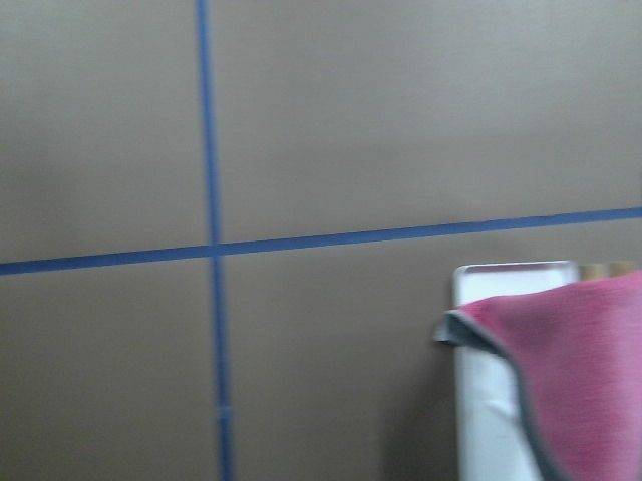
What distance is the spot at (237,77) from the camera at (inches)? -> Somewhere near 16.1 in.
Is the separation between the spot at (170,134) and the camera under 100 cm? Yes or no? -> Yes
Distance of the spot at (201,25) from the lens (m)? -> Somewhere near 0.410 m.
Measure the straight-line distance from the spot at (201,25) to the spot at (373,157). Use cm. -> 19.1 cm or so.
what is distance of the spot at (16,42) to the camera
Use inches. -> Maybe 15.6 in.
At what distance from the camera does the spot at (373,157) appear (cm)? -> It's about 41.4 cm away.
